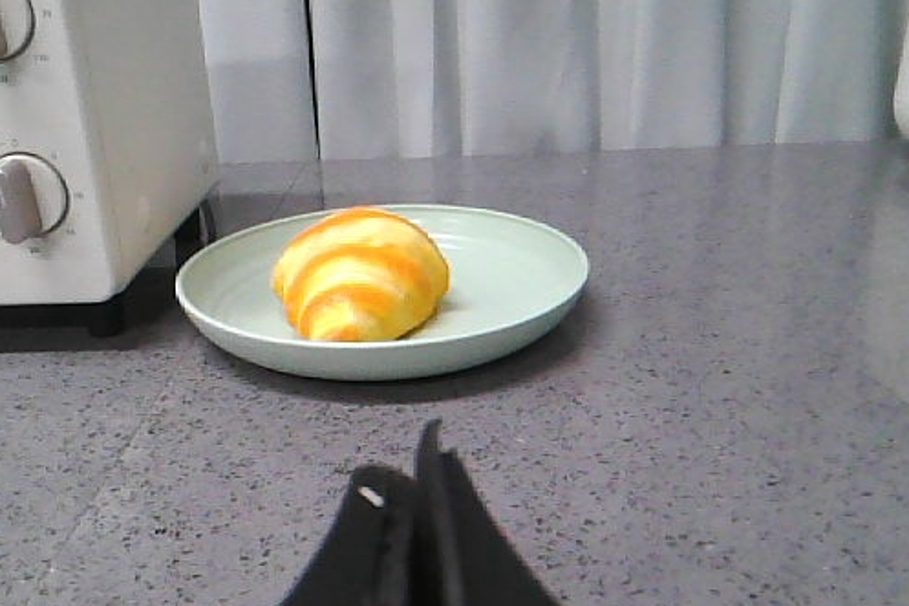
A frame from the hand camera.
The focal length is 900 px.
Looking down the gripper's axis, the fingertips are behind the bread located at column 359, row 271 by 27 cm.
To center on the bread located at column 359, row 271, the arm must translate left.
